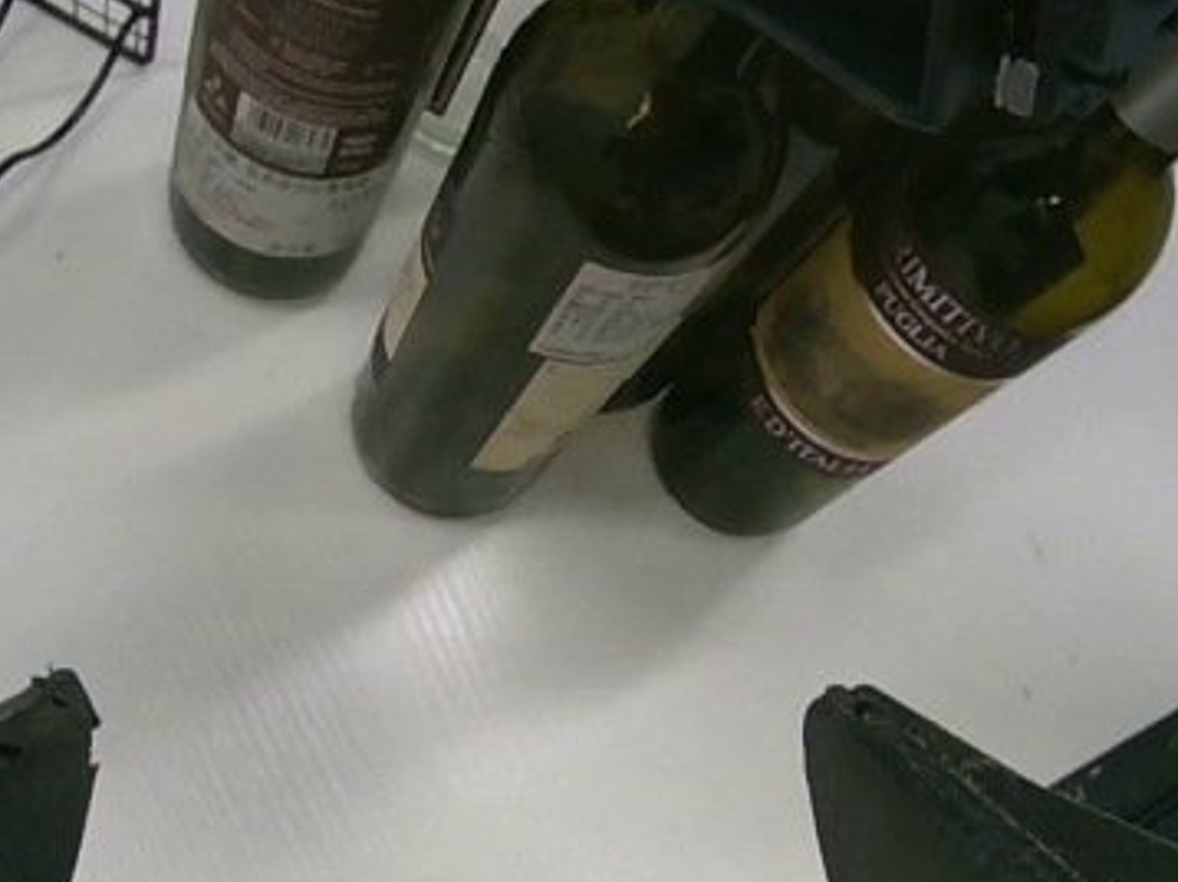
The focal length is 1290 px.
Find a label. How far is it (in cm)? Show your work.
Pixel: (929, 320)
Edge pixels: (856, 241), (1015, 374)
Apparent size = √((1015 − 856)² + (374 − 241)²) = 207 px
Real size ≈ 6.0 cm
Distance = focal length × real size ÷ apparent size = 1290 × 6.0 ÷ 207 = 37.4 cm
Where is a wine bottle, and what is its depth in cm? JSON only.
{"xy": [1008, 232], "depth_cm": 33.9}
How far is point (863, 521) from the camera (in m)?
0.528
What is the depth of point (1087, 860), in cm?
9.0
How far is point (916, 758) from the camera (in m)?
0.115
